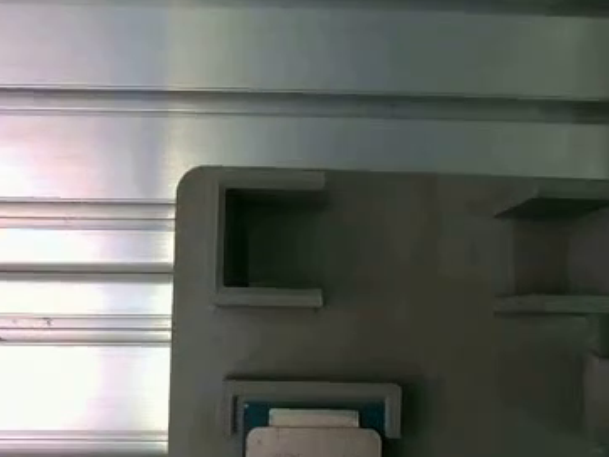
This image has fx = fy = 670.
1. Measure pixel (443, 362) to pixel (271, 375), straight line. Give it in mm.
Roughly 58 millimetres.
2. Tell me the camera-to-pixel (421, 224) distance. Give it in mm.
Roughly 228 millimetres.
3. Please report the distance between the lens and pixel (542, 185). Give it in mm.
Roughly 195 millimetres.
